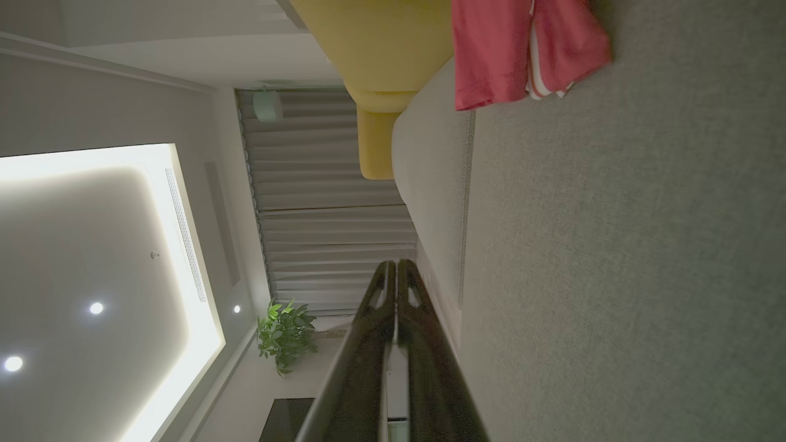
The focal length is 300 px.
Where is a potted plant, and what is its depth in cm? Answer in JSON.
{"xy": [285, 329], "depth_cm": 320.1}
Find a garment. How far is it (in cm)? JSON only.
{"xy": [530, 45], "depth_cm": 17.6}
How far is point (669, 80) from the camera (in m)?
0.12
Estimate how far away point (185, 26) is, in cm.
143.3
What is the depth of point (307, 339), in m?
3.48
